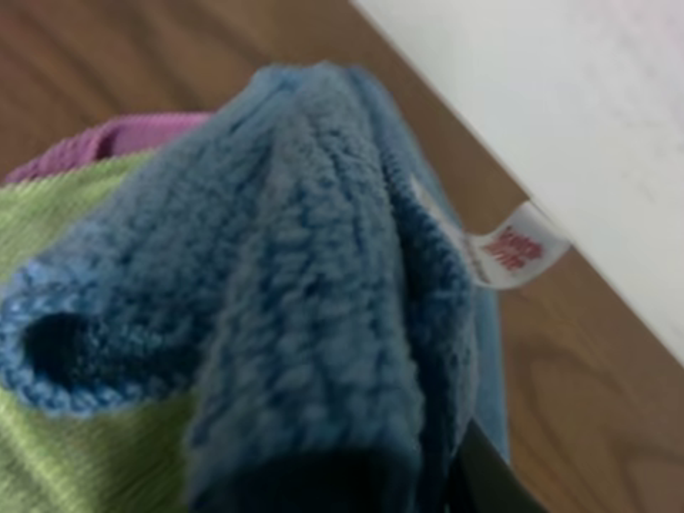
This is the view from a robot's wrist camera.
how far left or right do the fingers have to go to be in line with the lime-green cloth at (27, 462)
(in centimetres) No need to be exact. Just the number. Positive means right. -11
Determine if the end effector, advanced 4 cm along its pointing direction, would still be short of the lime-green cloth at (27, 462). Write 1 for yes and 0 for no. 0
